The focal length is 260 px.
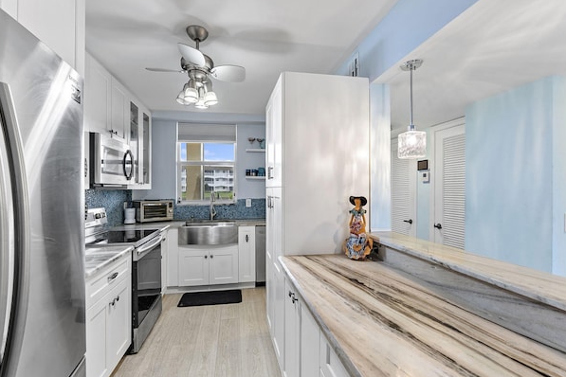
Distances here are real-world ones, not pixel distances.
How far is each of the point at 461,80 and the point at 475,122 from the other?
792mm

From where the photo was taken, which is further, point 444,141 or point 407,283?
point 444,141

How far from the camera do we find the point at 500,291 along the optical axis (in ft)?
3.14

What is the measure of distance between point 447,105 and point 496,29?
1.40 m

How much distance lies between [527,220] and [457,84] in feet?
3.87

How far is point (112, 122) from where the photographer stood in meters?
2.51

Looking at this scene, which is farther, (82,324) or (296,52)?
(296,52)

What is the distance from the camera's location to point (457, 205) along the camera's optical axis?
2915 millimetres

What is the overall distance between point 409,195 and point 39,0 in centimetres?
385

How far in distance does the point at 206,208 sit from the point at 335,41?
2876mm

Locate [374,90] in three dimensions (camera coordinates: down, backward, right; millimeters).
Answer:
(-696, -1906, 649)

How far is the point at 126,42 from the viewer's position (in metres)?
1.97

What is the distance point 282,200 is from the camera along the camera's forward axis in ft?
5.82

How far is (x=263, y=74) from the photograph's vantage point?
2534mm

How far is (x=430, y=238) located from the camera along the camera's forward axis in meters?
3.28

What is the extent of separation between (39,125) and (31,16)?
52 centimetres

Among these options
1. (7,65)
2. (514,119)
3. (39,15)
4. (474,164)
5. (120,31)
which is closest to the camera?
(7,65)

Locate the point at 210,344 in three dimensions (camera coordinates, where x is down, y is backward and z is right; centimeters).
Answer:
(135, -222, -63)

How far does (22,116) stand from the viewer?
2.39ft

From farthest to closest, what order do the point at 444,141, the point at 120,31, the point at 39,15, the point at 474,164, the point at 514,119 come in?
the point at 444,141 → the point at 474,164 → the point at 514,119 → the point at 120,31 → the point at 39,15

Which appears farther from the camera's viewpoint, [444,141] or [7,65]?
[444,141]

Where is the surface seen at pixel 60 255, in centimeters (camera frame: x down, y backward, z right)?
(23, -89, -78)

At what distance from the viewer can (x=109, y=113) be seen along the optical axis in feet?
8.04
